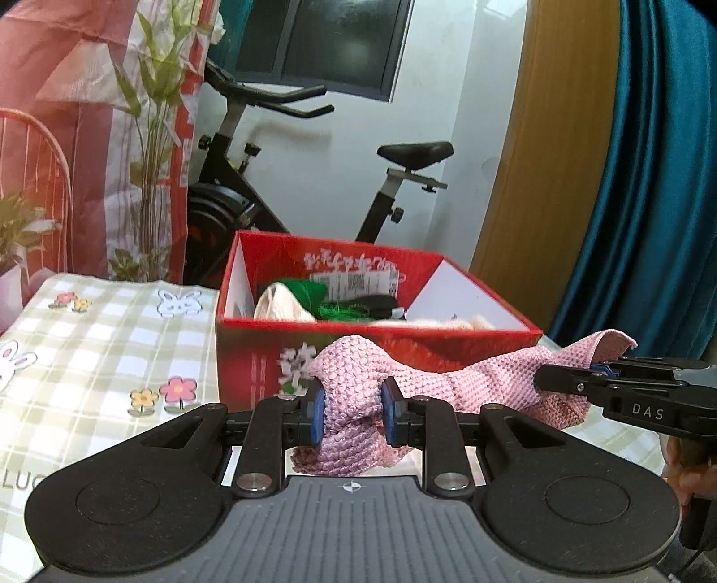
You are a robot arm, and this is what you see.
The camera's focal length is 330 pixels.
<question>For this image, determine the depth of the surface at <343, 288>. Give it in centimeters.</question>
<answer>47.5 cm</answer>
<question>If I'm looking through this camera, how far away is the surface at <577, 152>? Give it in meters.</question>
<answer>0.671 m</answer>
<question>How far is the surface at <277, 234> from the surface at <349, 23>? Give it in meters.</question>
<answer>1.353 m</answer>
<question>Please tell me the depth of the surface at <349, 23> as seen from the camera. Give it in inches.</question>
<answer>43.7 in</answer>
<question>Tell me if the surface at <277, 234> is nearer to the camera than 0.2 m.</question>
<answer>no</answer>
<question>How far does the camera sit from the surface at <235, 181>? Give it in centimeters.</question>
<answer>102.5 cm</answer>
